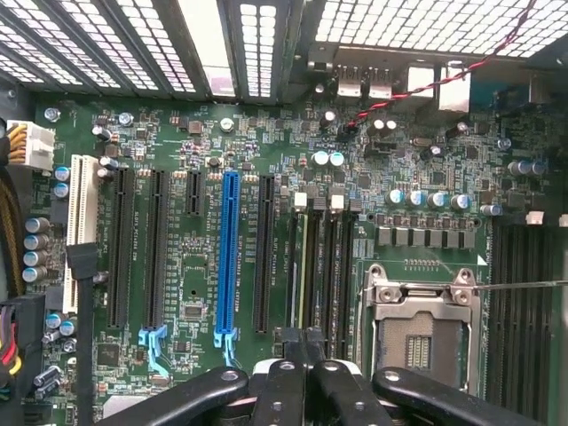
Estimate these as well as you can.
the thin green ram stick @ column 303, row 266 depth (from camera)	20.5 centimeters
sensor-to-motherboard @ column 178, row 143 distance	20.5 centimeters
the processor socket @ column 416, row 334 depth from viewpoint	20.8 centimeters
